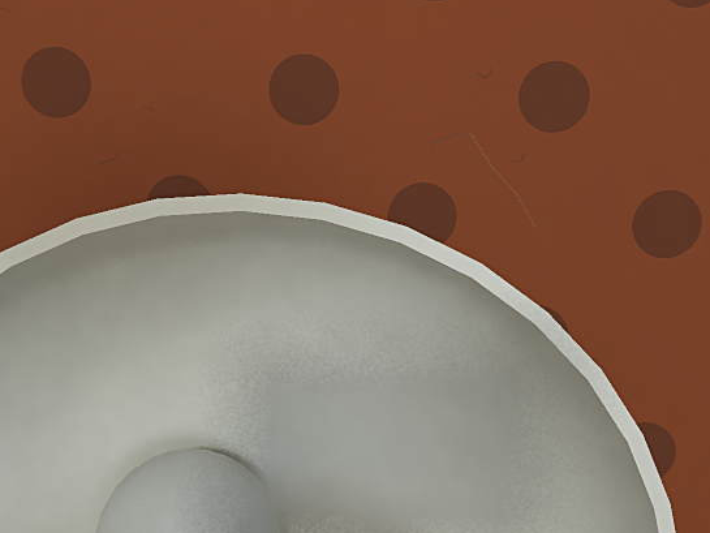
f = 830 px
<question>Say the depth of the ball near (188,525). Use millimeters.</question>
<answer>164 mm</answer>
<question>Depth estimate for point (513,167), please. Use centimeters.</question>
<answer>19.0 cm</answer>
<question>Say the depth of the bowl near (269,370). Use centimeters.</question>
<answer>19.4 cm</answer>
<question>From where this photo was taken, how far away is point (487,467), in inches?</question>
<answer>7.6 in</answer>
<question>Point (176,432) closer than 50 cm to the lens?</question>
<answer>yep</answer>
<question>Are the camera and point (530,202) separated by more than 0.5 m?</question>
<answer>nope</answer>
